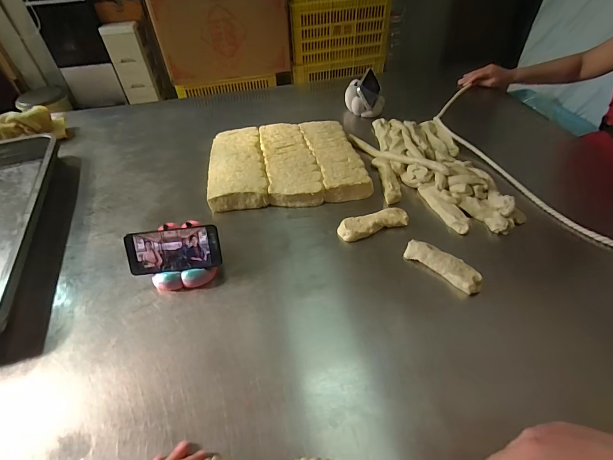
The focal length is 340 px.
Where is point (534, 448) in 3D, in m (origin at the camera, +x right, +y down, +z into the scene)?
(0.199, 0.190, 0.294)

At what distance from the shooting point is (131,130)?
1.02 metres

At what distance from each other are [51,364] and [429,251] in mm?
645

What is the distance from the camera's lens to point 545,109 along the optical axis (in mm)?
1641

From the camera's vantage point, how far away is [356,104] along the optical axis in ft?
3.24

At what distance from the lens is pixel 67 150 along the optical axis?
95.3 cm

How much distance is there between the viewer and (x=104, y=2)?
78.89 inches

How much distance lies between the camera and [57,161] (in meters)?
0.89

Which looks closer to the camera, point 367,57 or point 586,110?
point 586,110

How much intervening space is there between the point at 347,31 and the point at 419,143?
1489mm

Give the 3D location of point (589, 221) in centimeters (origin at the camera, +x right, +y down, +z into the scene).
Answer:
(79.1, -2.3, 94.2)

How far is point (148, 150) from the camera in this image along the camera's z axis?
3.083 feet

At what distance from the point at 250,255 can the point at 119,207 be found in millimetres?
363

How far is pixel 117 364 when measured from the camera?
1.681 feet

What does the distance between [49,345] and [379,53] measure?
2.16m

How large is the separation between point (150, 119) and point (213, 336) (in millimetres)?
797

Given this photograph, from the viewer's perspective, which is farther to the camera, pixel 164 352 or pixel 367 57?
pixel 367 57

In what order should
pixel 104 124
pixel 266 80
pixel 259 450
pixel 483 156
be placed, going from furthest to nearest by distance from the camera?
pixel 266 80, pixel 104 124, pixel 483 156, pixel 259 450

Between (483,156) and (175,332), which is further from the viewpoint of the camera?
(483,156)

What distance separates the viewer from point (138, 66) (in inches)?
81.96

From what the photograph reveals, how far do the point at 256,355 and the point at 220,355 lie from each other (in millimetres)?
55

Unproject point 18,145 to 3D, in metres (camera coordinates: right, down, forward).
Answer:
(-0.781, -0.228, 0.917)

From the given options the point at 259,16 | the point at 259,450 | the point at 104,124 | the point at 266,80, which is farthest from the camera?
the point at 266,80
